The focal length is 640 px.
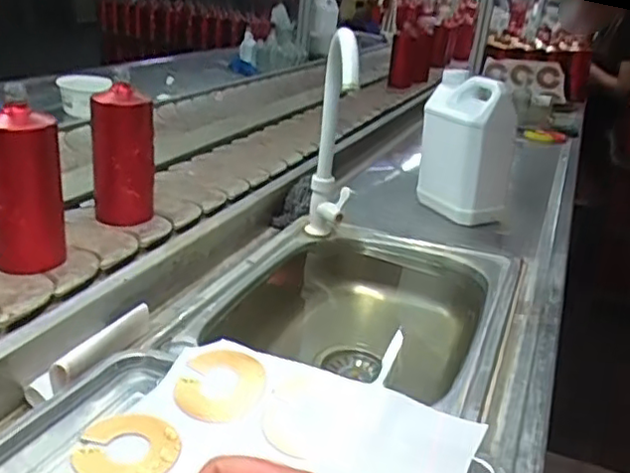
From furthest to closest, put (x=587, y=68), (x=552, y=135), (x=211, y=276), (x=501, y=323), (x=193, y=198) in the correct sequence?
1. (x=587, y=68)
2. (x=552, y=135)
3. (x=193, y=198)
4. (x=211, y=276)
5. (x=501, y=323)

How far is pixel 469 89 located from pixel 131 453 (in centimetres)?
77.8

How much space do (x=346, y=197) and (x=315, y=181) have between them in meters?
0.053

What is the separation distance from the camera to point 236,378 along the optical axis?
1.968 feet

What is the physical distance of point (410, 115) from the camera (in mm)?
1502

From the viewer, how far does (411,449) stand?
536mm

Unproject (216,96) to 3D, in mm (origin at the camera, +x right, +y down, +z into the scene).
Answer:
(-294, -416, 1919)

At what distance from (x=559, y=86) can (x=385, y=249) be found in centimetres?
153.0

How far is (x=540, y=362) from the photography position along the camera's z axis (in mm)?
677

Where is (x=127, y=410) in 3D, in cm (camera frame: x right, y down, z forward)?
(-16.6, 15.4, 57.1)

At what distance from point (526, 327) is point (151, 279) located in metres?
0.451

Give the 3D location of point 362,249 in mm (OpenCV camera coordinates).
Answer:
(73, 21, 997)

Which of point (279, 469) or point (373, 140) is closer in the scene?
point (279, 469)

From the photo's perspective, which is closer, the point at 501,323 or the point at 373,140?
the point at 501,323

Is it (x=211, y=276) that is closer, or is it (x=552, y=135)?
(x=211, y=276)

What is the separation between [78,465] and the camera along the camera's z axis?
1.662 ft

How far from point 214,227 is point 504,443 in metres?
0.516

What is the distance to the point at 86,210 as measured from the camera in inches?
37.83

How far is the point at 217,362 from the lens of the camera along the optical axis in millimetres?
614

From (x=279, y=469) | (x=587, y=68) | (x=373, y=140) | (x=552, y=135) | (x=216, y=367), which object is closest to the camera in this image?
(x=279, y=469)

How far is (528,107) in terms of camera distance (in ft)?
6.151

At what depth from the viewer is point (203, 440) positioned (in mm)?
538

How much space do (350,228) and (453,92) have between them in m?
0.296
